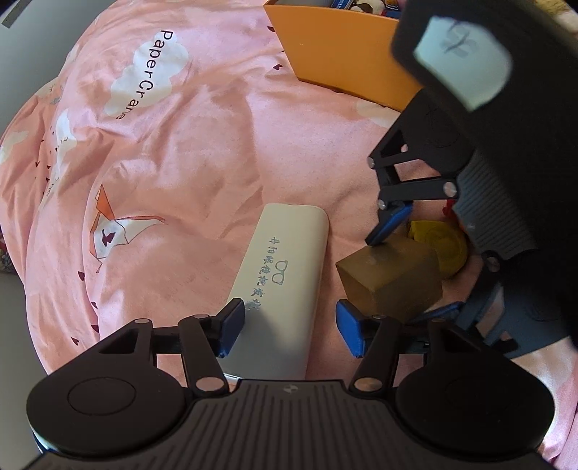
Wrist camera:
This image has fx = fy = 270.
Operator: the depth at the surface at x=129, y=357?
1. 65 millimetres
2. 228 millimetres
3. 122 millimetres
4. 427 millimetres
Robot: 1. 65 millimetres
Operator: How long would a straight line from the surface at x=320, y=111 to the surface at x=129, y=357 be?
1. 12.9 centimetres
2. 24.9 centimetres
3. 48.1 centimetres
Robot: 2. 24.9 centimetres
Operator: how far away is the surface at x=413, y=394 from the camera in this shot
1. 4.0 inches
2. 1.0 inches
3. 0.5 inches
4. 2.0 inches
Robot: 4. 2.0 inches
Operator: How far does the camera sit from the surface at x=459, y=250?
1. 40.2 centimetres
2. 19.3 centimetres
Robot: 2. 19.3 centimetres
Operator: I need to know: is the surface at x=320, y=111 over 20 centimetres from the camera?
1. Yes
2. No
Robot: 1. Yes
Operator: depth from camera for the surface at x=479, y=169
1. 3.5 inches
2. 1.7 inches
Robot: 1. 3.5 inches
